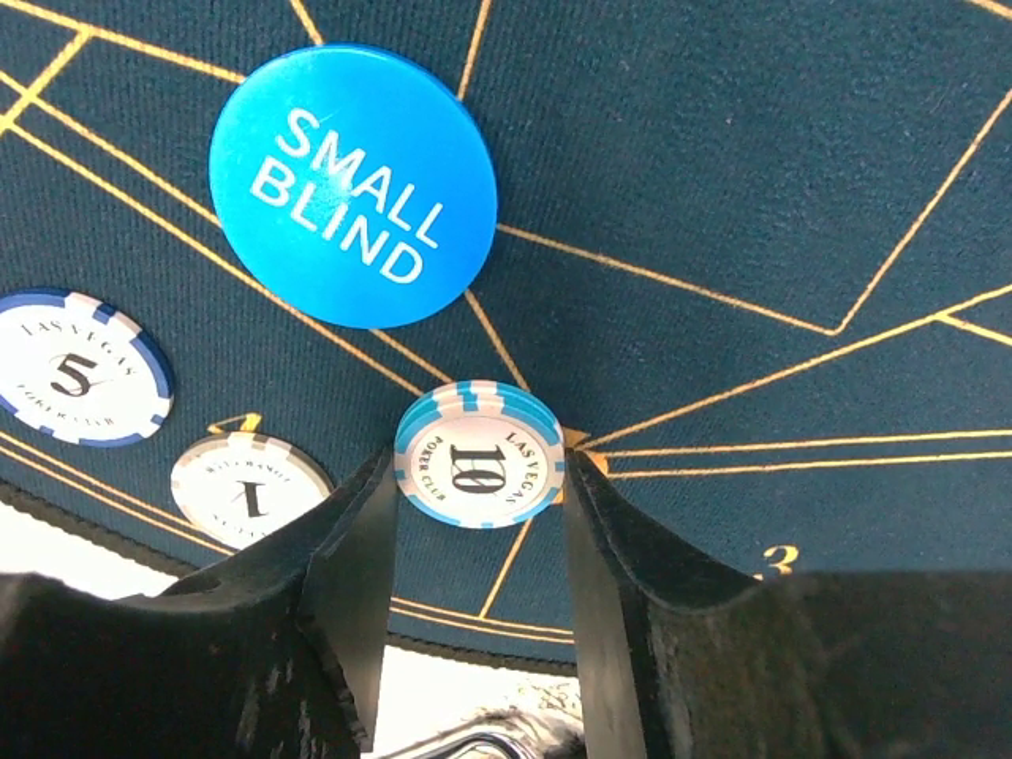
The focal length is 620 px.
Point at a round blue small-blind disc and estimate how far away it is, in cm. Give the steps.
Position in the image: (353, 181)
Edges: (211, 185), (494, 185)
Apparent size = 494 − 211 = 283 px
Actual size ≈ 4.9 cm
Distance from the camera = focal length × actual size ÷ apparent size = 620 × 4.9 ÷ 283 = 10.7 cm
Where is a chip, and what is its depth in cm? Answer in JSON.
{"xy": [86, 378], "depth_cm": 13.3}
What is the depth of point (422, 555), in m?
0.170
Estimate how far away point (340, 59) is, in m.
0.097
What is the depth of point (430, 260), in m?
0.115
